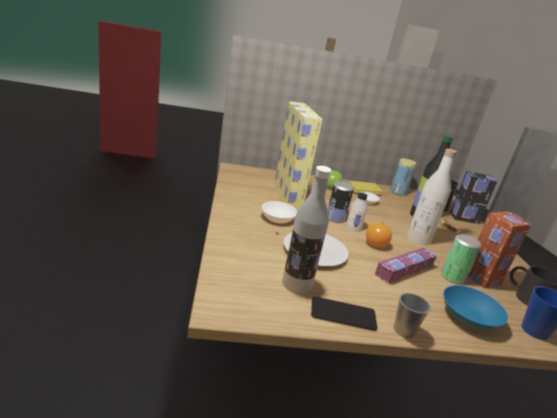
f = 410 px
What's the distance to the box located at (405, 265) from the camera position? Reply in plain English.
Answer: I'd say 3.6 ft.
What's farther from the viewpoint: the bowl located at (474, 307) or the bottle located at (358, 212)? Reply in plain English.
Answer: That would be the bottle.
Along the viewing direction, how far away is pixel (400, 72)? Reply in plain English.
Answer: The camera is 5.1 ft from pixel (400, 72).
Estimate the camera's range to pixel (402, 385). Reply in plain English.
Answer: 5.9 ft, roughly.
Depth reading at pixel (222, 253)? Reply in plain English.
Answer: I'd say 3.5 ft.
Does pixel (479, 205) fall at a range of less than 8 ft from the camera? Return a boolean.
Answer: true
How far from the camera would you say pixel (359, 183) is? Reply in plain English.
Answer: Maybe 5.4 ft.
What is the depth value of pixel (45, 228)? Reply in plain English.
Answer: Depth: 7.8 ft.
